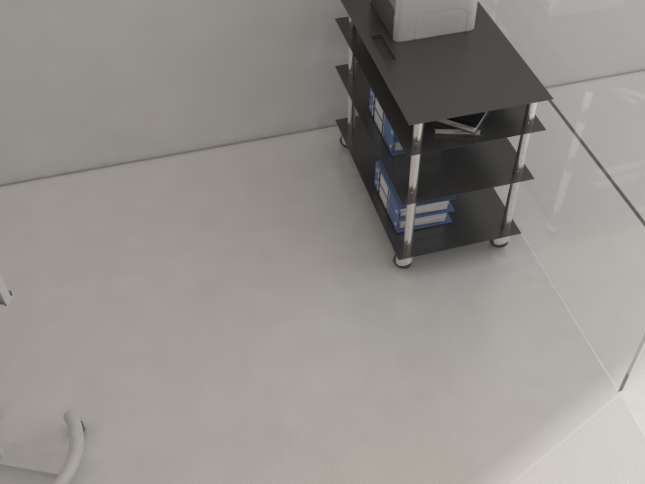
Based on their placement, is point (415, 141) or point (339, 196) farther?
point (339, 196)

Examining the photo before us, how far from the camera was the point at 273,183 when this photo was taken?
3900mm

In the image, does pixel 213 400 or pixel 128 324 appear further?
pixel 128 324

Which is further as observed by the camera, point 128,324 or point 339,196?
point 339,196

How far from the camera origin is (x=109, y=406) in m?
3.06

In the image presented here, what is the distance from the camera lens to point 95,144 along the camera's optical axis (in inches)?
153

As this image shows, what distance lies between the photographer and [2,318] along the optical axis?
336cm

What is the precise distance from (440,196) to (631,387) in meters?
1.02

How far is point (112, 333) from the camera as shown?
3299 mm

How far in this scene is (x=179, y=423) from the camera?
118 inches

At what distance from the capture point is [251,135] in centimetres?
410

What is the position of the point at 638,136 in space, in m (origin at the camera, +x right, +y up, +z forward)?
(1.03, 0.34, 2.58)

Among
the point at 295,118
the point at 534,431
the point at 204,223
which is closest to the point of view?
the point at 534,431

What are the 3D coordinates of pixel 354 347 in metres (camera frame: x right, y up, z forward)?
(0.13, -0.43, 3.23)

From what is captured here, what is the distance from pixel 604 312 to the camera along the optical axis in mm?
3040

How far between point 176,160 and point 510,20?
1.75 metres

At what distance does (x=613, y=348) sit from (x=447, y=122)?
1.07 meters

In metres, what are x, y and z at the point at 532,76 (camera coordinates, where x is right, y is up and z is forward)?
(0.81, 0.63, 3.03)

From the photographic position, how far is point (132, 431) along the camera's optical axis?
299 cm

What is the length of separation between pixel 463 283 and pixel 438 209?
34cm

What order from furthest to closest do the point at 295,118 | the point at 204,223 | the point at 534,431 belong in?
the point at 295,118
the point at 204,223
the point at 534,431

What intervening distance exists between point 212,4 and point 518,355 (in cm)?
200

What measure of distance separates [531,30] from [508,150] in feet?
1.64
